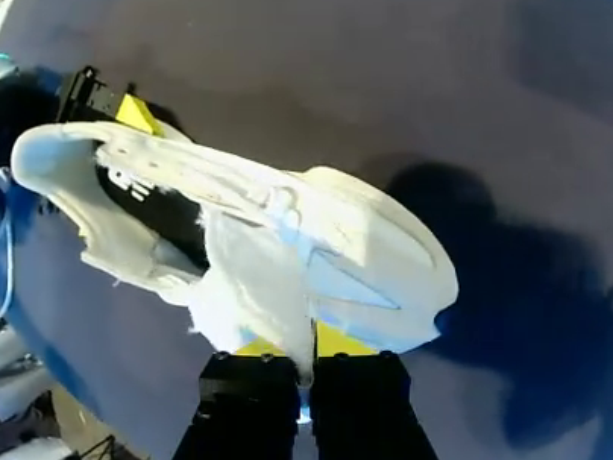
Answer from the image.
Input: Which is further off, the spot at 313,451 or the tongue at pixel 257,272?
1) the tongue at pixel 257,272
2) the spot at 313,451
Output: 2
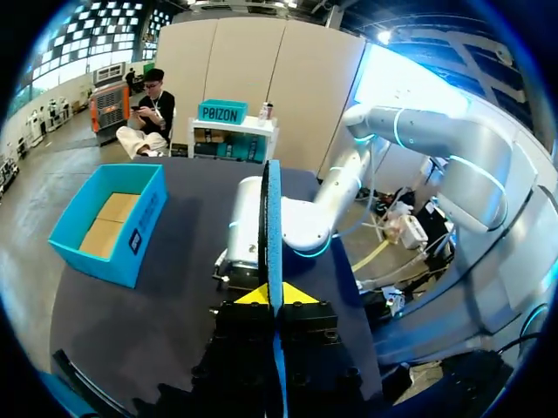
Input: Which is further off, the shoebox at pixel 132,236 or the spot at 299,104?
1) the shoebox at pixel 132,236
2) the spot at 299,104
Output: 2
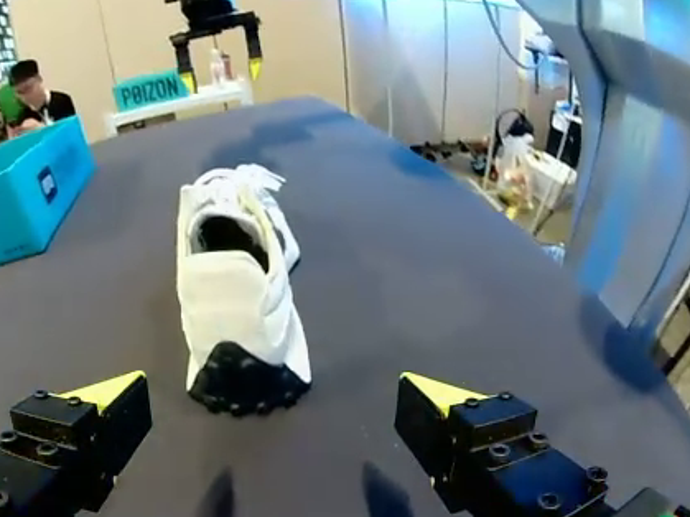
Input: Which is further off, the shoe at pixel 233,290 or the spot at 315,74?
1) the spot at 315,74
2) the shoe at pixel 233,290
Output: 1
